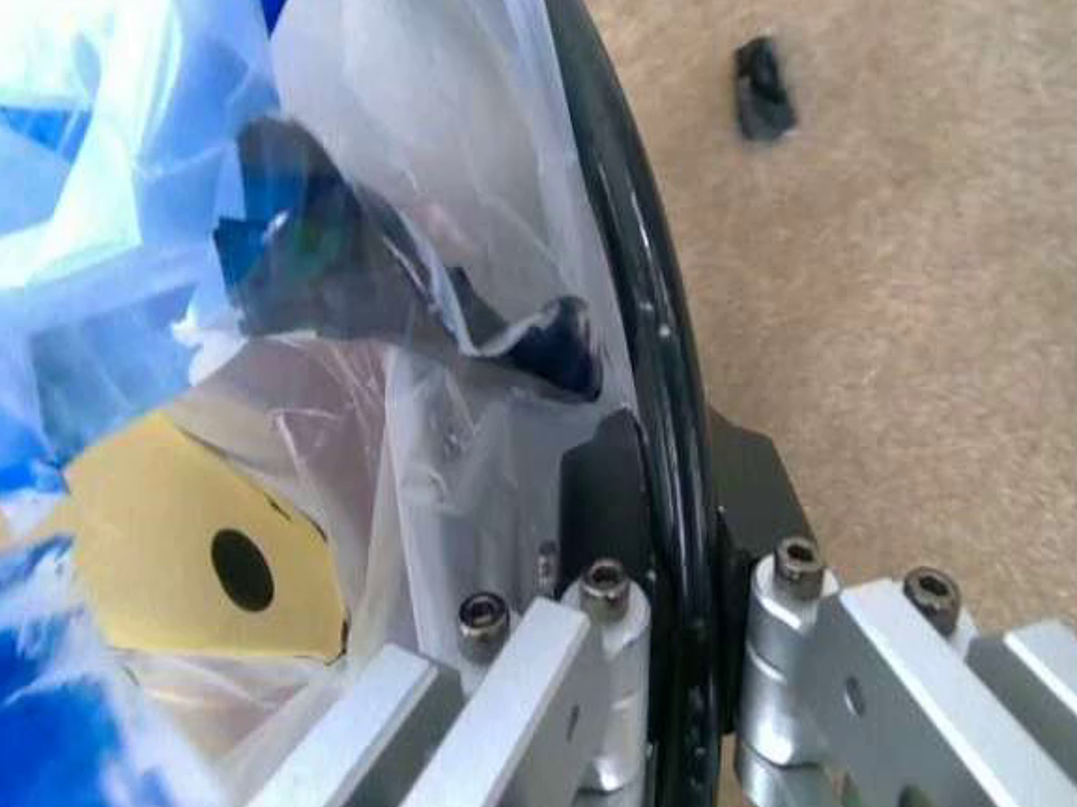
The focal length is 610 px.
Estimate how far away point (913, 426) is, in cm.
35.2
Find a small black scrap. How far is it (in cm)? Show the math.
Location: (765, 107)
Opposite edges: (738, 97), (782, 83)
Apparent size = sqrt((782 - 738)^2 + (97 - 83)^2) = 46 px
Actual size ≈ 2.8 cm
Distance from the camera = focal length * actual size / apparent size = 610 * 2.8 / 46 = 37.1 cm
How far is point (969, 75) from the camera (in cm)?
35.3
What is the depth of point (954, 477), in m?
0.343
